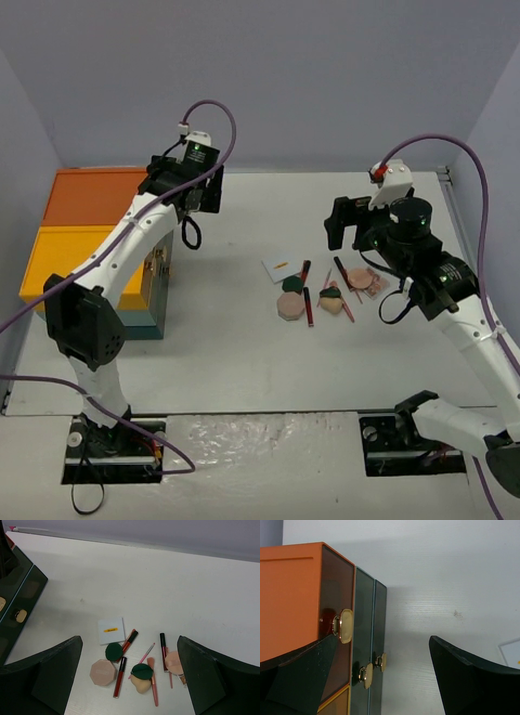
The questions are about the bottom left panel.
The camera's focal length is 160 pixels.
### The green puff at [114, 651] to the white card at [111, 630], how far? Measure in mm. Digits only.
64

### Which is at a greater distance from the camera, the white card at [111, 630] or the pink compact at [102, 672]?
white card

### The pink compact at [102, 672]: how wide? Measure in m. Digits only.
0.067

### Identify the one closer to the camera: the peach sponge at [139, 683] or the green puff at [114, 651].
peach sponge

